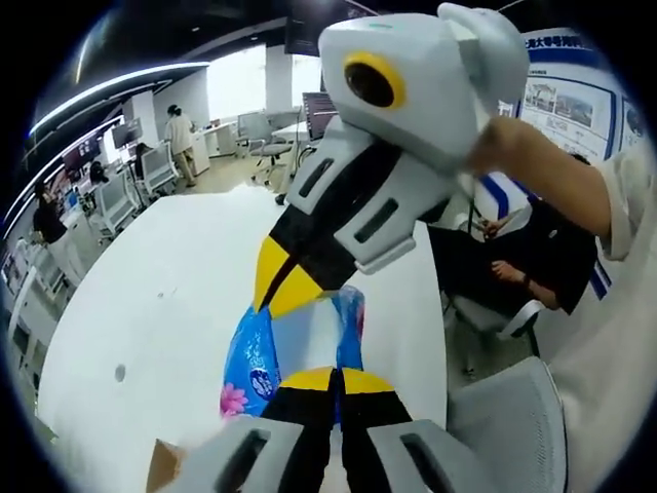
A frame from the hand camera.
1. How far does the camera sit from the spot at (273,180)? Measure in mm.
Roughly 2559mm.
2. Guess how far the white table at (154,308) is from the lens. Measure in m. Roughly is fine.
Estimated at 0.35m.
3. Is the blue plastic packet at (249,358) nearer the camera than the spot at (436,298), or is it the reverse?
The blue plastic packet at (249,358) sits closer.
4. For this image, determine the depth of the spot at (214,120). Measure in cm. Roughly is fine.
It's about 306cm away.
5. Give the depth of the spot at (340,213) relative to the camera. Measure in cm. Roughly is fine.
The camera is 11cm from the spot at (340,213).
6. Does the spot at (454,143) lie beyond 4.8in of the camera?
no
